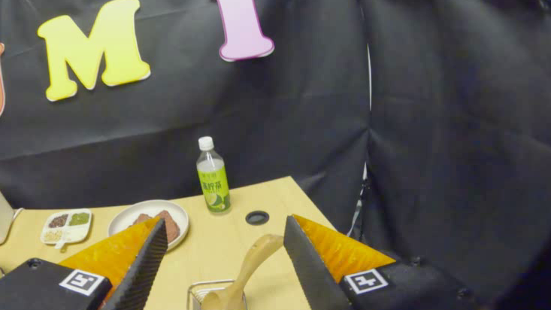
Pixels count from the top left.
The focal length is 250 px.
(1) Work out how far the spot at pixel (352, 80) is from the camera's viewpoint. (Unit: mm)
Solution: About 790 millimeters.
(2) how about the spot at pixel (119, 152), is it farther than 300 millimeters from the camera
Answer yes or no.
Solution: yes
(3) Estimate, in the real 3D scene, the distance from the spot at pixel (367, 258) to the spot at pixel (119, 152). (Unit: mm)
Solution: Looks like 713 millimeters.
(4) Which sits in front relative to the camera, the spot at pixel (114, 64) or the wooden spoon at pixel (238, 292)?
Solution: The closer one is the wooden spoon at pixel (238, 292).
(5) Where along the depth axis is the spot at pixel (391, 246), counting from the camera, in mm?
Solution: That's 921 millimeters.
